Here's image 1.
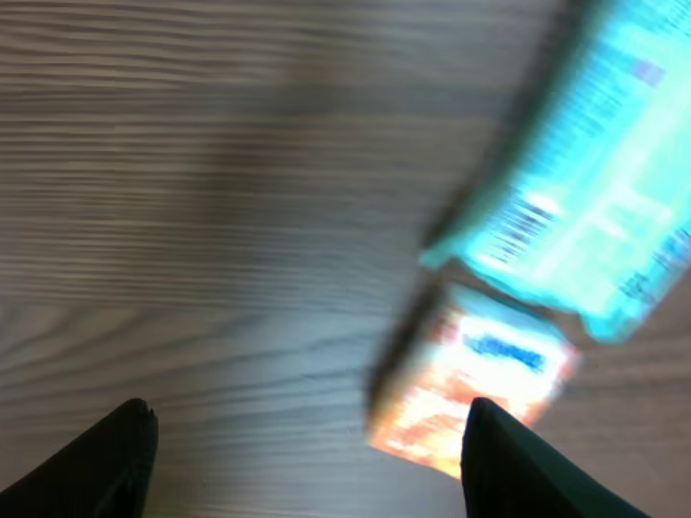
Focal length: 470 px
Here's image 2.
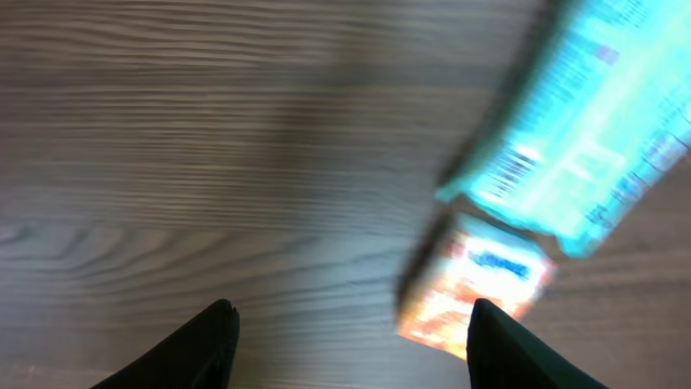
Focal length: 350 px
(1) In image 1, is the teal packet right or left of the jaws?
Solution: right
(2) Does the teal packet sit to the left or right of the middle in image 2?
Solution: right
